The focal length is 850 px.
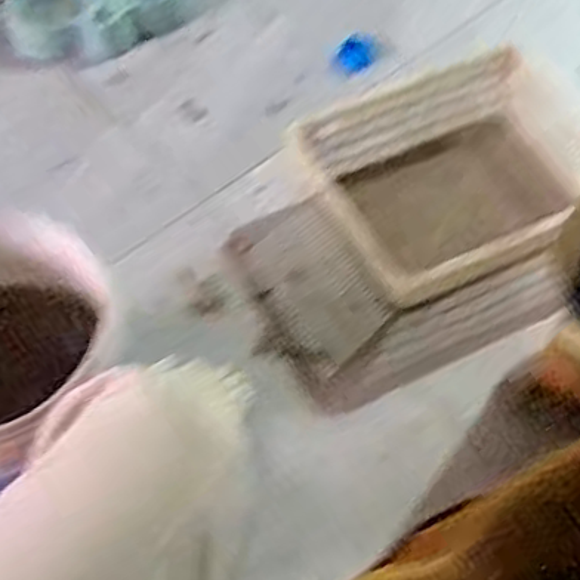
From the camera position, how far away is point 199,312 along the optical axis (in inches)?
45.10

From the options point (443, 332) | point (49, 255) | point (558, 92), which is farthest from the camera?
point (558, 92)

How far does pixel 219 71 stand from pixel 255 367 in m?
0.539

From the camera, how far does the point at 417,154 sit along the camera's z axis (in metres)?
1.271

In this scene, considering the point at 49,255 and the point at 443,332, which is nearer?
the point at 49,255

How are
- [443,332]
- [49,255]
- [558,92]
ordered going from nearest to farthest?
[49,255] < [443,332] < [558,92]

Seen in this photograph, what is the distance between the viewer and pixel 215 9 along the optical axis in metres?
1.489

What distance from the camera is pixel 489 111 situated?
50.37 inches

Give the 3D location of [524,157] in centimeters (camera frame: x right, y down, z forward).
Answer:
(35.1, -19.7, 126.5)

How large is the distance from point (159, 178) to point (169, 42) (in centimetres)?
25.3

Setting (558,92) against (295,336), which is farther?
(558,92)

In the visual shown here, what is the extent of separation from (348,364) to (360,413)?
6.8 cm

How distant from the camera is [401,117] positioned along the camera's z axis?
1262 mm

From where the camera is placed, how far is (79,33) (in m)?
1.374

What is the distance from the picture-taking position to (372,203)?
1.234 m

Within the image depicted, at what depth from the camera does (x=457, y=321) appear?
3.617 feet

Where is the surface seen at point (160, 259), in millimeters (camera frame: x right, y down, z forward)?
(-183, -42, 1237)

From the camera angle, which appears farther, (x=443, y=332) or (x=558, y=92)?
(x=558, y=92)

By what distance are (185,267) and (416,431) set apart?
1.309 feet

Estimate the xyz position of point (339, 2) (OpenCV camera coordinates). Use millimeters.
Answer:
(105, -588, 1783)

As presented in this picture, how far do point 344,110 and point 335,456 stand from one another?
50.5cm

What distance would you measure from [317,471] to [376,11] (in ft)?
3.646

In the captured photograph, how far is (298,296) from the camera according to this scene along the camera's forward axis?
115.9 centimetres
